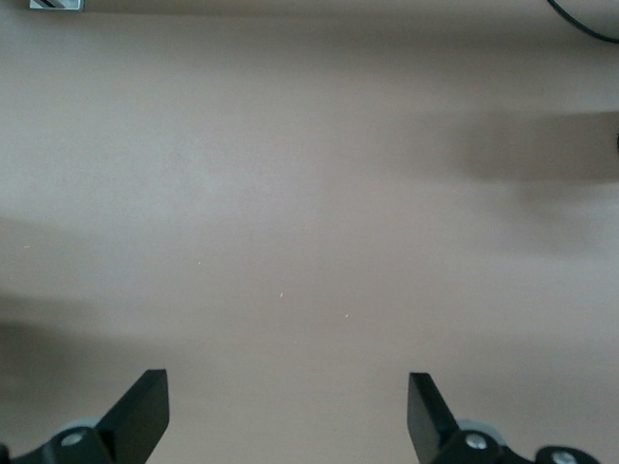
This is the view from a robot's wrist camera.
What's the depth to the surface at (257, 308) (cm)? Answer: 59.9 cm
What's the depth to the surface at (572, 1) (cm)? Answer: 55.3 cm
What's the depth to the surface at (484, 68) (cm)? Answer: 56.6 cm
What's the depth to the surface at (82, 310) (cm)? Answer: 62.9 cm
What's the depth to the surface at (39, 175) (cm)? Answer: 63.7 cm
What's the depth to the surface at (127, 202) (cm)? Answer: 62.2 cm
